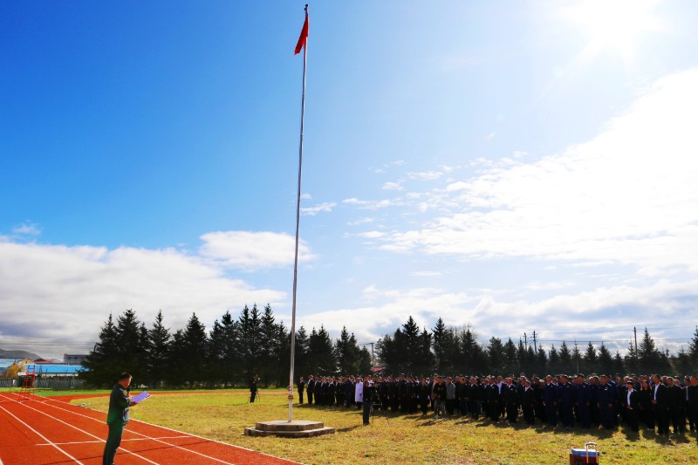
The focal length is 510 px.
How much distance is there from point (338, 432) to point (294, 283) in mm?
5198

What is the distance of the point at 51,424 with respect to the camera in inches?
738

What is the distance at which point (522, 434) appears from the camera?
1538 cm

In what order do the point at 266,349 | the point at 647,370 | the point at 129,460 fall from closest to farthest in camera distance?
the point at 129,460 → the point at 647,370 → the point at 266,349

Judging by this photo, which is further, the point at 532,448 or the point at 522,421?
the point at 522,421

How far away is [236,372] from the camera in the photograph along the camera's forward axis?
69.0m

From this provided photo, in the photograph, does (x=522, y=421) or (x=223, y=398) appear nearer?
(x=522, y=421)

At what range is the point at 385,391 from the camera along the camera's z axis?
25594mm

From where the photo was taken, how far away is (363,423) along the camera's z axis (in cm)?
1928

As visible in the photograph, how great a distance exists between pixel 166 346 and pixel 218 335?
7.65 meters

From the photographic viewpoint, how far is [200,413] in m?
24.2

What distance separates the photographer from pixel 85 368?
6450 centimetres

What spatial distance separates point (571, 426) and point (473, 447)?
5598 mm

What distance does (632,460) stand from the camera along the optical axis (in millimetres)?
11172

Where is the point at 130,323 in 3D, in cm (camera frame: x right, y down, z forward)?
(-2868, 1191, 6656)

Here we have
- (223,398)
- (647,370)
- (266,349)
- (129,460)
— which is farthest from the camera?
(266,349)

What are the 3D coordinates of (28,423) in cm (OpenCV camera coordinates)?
(-1207, 719, 1909)

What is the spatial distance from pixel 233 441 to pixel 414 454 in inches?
215

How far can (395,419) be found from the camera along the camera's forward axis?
21188 millimetres

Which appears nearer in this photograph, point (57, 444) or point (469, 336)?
point (57, 444)

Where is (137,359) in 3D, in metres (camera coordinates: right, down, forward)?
(-26.83, 16.15, 64.31)

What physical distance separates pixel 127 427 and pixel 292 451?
8426 millimetres

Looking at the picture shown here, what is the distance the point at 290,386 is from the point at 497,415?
8.28 m
